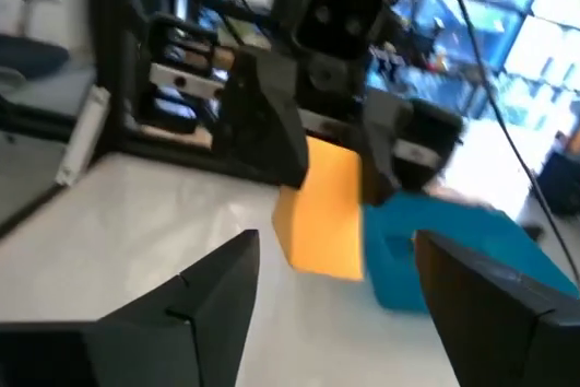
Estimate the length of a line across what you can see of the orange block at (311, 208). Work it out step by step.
True span ≈ 3.2 cm
Opposite edges: (275, 209), (360, 208)
Span in the image = √((360 − 275)² + (209 − 208)²) = 85 px
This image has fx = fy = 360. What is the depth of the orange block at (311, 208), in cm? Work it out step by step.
Depth = focal length × true span / span in the image = 360 × 3.2 / 85 = 13.6 cm
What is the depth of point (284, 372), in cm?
31.5
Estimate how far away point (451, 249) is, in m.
0.089
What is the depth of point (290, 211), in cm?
12.6
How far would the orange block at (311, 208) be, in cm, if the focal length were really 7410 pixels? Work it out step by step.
Depth = focal length × true span / span in the image = 7410 × 3.2 / 85 = 279.0 cm
